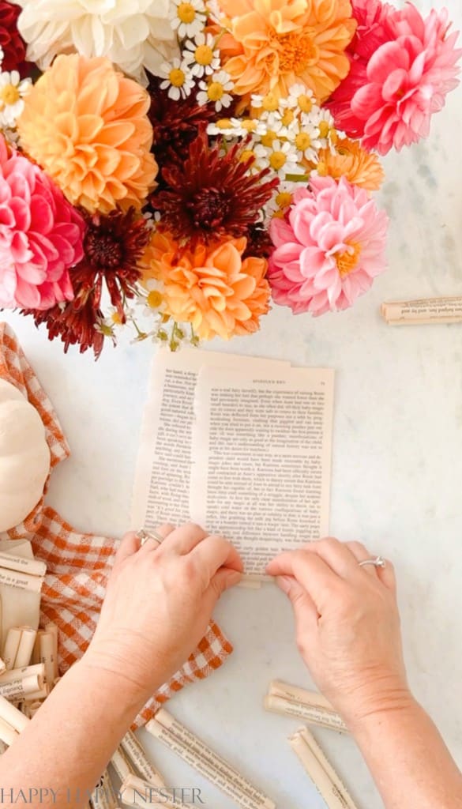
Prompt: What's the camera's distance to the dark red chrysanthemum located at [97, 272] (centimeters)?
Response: The estimated depth of the dark red chrysanthemum located at [97, 272] from the camera is 71.7 centimeters.

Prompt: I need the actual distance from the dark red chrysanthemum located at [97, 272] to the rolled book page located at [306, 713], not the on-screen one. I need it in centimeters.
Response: Going straight from the dark red chrysanthemum located at [97, 272] to the rolled book page located at [306, 713] covers 40.9 centimeters.

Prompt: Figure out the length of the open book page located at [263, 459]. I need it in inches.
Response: The longest measurement of the open book page located at [263, 459] is around 6.7 inches.

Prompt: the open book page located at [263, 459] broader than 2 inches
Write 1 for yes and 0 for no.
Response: 1

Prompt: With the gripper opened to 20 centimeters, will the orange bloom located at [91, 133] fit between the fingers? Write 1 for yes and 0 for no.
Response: 1

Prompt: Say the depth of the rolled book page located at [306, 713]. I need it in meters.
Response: Along the camera's viewing axis, the rolled book page located at [306, 713] is 0.909 meters out.

